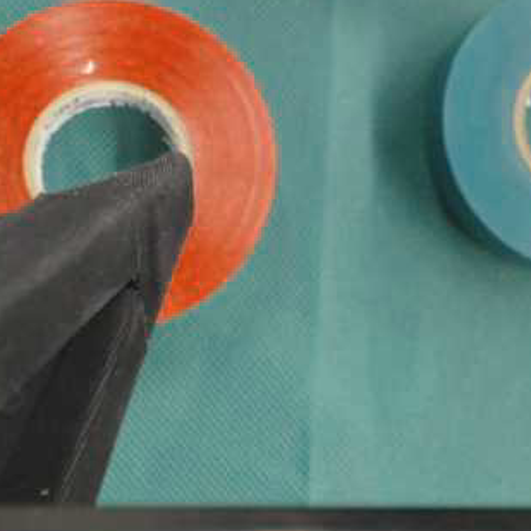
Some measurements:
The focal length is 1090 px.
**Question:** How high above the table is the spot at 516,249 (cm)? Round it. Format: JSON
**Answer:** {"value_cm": 2}

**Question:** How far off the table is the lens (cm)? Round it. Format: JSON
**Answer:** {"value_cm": 27}

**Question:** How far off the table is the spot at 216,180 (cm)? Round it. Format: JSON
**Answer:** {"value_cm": 2}

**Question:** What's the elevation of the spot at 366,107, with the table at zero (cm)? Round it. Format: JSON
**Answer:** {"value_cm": 0}

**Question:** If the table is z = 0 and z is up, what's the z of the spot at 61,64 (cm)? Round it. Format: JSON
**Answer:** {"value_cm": 2}

